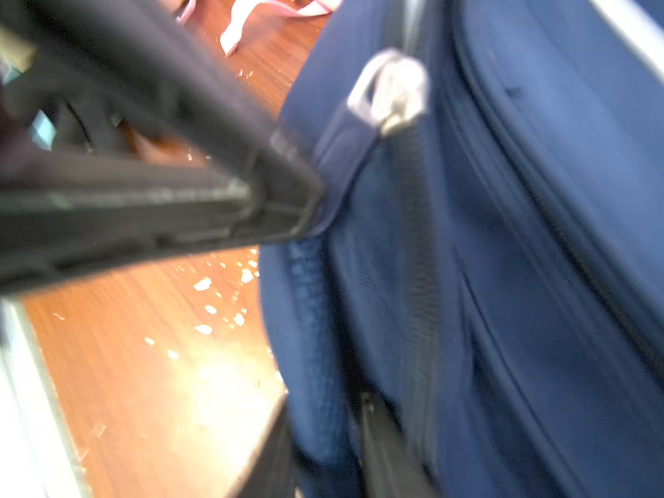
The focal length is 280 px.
1. Estimate the distance that separates pixel (40, 416) and pixel (392, 461). [m] Just the number.
0.261
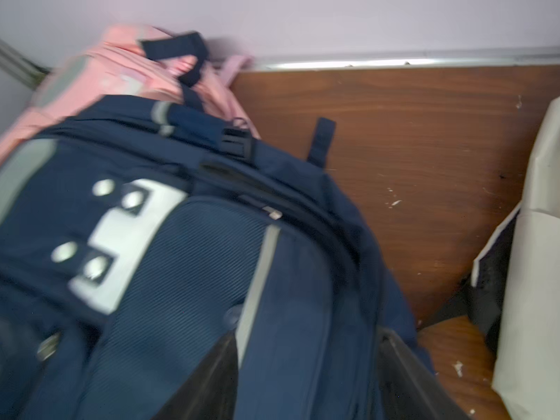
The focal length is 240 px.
2. Estimate the distance that separates pixel (54, 41) and pixel (284, 299). [m] Just the number.
0.629
